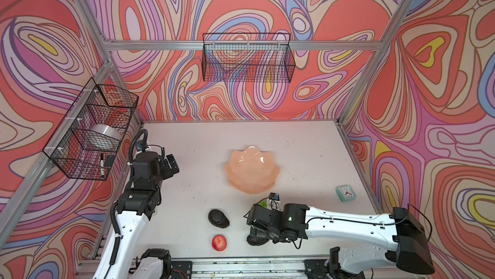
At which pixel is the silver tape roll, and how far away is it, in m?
(107, 130), 0.752 m
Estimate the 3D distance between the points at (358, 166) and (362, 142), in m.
0.13
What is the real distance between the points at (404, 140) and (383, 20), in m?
0.49
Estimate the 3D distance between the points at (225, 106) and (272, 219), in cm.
77.1
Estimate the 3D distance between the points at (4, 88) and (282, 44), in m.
0.92
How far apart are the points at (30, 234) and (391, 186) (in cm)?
126.7
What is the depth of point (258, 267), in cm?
76.1
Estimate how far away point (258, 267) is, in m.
0.76
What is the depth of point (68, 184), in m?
0.73
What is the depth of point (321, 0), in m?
0.82
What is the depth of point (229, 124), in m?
1.27
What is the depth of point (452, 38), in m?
0.64
